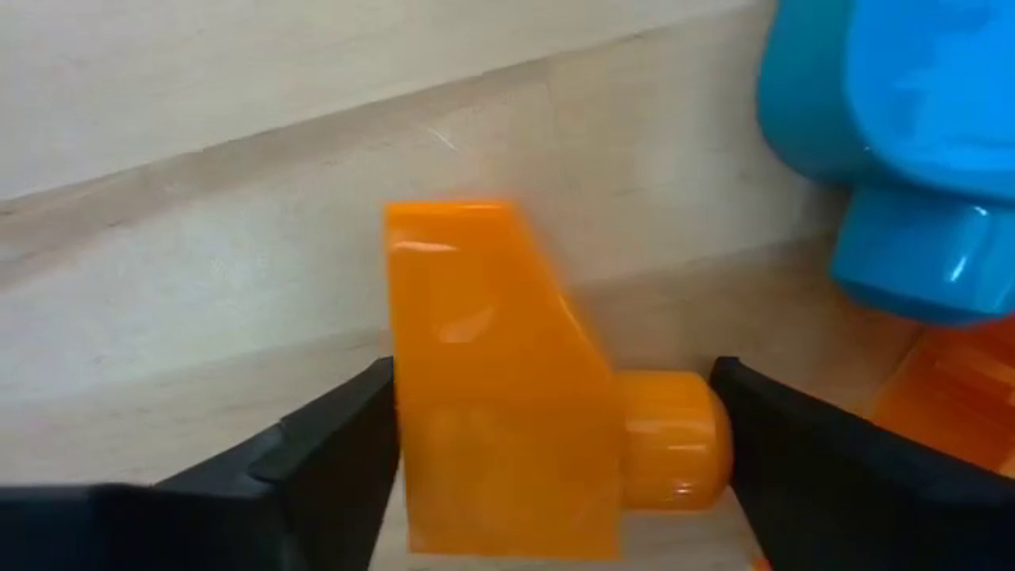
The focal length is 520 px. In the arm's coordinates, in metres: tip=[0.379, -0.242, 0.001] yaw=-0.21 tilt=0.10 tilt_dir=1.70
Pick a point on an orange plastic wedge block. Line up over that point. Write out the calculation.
Orange plastic wedge block: at (530, 433)
Going straight down, the gripper lands at: (559, 380)
Offset right in the picture ≈ -0.006 m
Offset up in the picture ≈ 0.000 m
Picture right, in the arm's axes = (cos(yaw), sin(yaw)) = (cos(-0.21), sin(-0.21)) = (0.978, -0.208)
Picture up, in the arm's axes = (-sin(yaw), cos(yaw)) = (0.208, 0.978)
Move = offset right × picture right + offset up × picture up = -0.006 × (0.978, -0.208) + 0.000 × (0.208, 0.978) = (-0.006, 0.001) m
Goal = tip + move = (0.379, -0.242) + (-0.006, 0.001) = (0.373, -0.241) m
Distance to move = √((-0.006)² + 0.001²) = 0.006 m
Lined up to begin with (within 0.02 m)? 0.006 < 0.02, so yes
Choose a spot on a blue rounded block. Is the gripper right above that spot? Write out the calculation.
Blue rounded block: at (885, 81)
Going straight down, the gripper lands at: (559, 380)
Offset right in the picture ≈ 0.042 m
Offset up in the picture ≈ 0.056 m
Picture right, in the arm's axes = (cos(yaw), sin(yaw)) = (cos(-0.21), sin(-0.21)) = (0.978, -0.208)
Picture up, in the arm's axes = (-sin(yaw), cos(yaw)) = (0.208, 0.978)
Move = offset right × picture right + offset up × picture up = 0.042 × (0.978, -0.208) + 0.056 × (0.208, 0.978) = (0.053, 0.046) m
Goal = tip + move = (0.379, -0.242) + (0.053, 0.046) = (0.432, -0.196) m
Distance to move = √(0.053² + 0.046²) = 0.070 m
Lined up (within 0.02 m)? 0.070 ≥ 0.02, so no
